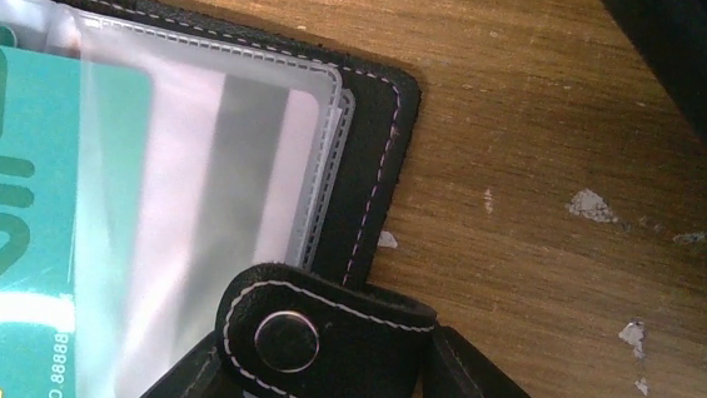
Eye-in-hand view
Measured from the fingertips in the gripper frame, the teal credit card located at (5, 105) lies 6.3 cm left, 4.5 cm up and 1.9 cm forward.
